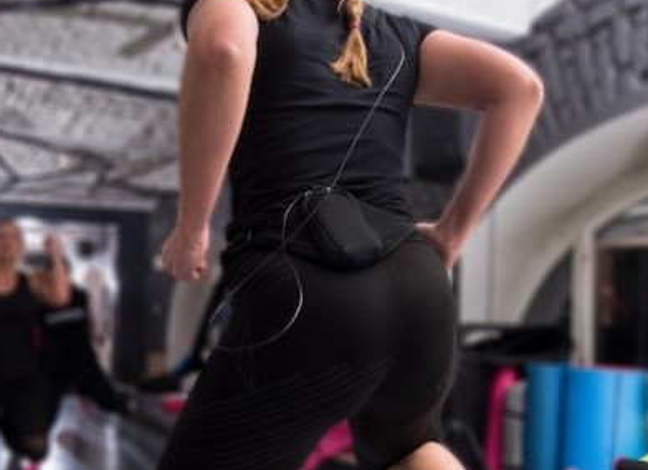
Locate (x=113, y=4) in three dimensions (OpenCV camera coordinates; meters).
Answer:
(-1.07, -1.16, 3.21)

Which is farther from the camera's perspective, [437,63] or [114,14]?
[114,14]

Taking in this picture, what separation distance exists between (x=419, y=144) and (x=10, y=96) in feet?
9.43

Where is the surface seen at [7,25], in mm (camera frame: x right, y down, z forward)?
(-1713, -1126, 3353)

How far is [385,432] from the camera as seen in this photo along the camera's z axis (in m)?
0.74

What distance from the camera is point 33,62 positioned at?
3.83 meters

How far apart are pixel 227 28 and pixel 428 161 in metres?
2.68

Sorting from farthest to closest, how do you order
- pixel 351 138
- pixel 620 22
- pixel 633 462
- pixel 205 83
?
pixel 620 22 > pixel 633 462 > pixel 351 138 > pixel 205 83

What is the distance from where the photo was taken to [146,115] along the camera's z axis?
475 cm

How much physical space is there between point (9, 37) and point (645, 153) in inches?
131

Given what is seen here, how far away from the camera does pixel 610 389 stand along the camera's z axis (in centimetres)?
157

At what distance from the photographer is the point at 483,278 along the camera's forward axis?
3.69 meters

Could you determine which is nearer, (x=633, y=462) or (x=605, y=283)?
(x=633, y=462)

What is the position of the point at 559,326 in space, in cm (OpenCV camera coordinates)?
(118, 48, 341)

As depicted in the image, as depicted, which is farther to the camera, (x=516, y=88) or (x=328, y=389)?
(x=516, y=88)

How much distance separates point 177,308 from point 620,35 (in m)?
4.98

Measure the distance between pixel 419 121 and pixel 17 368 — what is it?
2.07 m

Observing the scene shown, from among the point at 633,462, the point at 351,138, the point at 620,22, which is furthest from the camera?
the point at 620,22

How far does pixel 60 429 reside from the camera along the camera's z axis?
510 cm

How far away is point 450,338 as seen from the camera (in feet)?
2.33

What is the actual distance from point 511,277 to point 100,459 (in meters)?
2.92

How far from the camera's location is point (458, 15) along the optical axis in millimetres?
3474

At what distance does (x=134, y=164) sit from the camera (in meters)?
5.87
